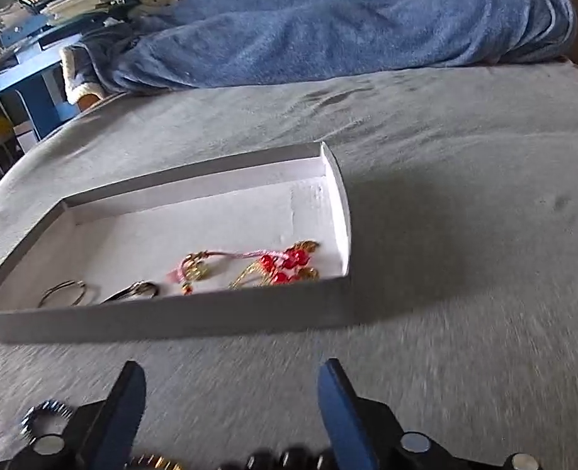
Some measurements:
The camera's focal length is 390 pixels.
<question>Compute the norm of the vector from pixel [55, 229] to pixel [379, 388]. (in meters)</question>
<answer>0.350 meters</answer>
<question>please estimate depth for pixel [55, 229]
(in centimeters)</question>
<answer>35.4 centimeters</answer>
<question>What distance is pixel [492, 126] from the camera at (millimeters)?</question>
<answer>435 millimeters</answer>
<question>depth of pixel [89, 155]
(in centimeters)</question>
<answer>62.1 centimeters</answer>
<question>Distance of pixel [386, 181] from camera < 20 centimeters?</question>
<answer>no</answer>
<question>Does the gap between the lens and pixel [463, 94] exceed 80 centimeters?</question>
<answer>no</answer>
